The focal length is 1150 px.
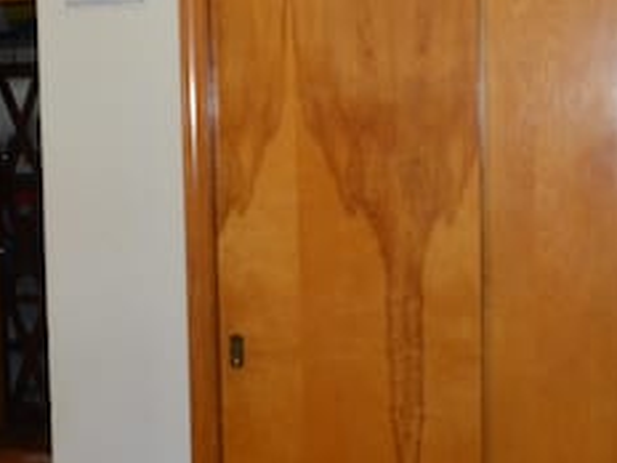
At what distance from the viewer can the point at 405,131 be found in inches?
106

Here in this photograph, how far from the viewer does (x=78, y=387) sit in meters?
2.89

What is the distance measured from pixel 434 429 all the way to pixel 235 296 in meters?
0.56

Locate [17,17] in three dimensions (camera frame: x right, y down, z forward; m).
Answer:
(-1.57, -1.16, 6.04)

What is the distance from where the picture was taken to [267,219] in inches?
109

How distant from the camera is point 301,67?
107 inches

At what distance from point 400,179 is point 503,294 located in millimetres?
354

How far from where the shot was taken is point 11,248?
6055 millimetres

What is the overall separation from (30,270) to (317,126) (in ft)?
12.1

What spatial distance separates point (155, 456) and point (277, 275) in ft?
1.83

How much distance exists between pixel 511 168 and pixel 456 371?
480 millimetres

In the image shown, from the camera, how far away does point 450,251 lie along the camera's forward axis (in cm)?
269

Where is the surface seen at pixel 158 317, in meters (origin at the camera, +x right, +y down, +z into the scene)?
(-0.37, 0.21, 2.83)

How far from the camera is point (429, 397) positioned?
2720 millimetres

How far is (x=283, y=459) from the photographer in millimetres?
2796

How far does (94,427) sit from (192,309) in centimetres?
42

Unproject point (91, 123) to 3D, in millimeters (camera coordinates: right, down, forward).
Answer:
(-541, -269, 2818)

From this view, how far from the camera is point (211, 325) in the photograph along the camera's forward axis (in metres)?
2.80
